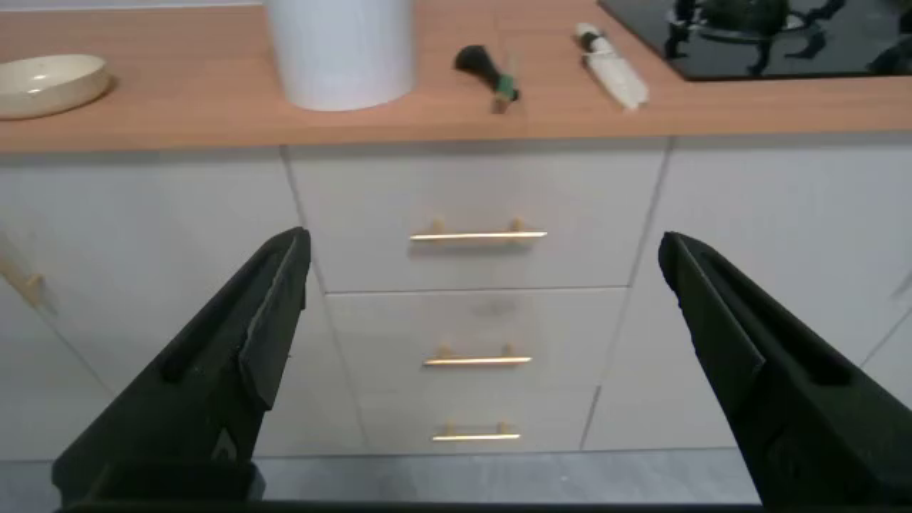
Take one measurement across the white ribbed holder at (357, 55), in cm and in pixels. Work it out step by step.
Real size ≈ 13.4 cm
Opposite edges: (275, 55), (413, 55)
Apparent size = 413 − 275 = 138 px
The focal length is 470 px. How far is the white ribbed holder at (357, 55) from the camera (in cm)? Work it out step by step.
Distance = focal length × real size ÷ apparent size = 470 × 13.4 ÷ 138 = 45.6 cm
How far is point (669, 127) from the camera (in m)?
0.432
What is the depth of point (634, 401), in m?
0.750
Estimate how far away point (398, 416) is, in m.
0.811
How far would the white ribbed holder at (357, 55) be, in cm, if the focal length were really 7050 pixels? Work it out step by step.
Distance = focal length × real size ÷ apparent size = 7050 × 13.4 ÷ 138 = 684.6 cm
